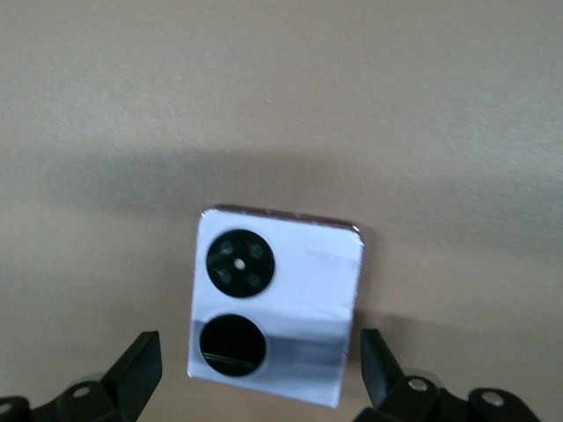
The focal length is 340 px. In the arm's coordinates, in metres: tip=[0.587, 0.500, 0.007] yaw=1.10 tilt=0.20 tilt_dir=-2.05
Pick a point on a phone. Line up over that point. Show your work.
Phone: at (277, 303)
Spot straight below the gripper: (261, 336)
Offset right in the picture ≈ 0.010 m
Offset up in the picture ≈ 0.021 m
Picture right, in the arm's axes = (cos(yaw), sin(yaw)) = (cos(1.10), sin(1.10)) = (0.454, 0.891)
Picture up, in the arm's axes = (-sin(yaw), cos(yaw)) = (-0.891, 0.454)
Move = offset right × picture right + offset up × picture up = 0.010 × (0.454, 0.891) + 0.021 × (-0.891, 0.454) = (-0.014, 0.018) m
New position = tip + move = (0.587, 0.500) + (-0.014, 0.018) = (0.573, 0.518) m
Distance to move = √((-0.014)² + 0.018²) = 0.023 m
Lined up before moving (within 0.02 m)? 0.023 ≥ 0.02, so no
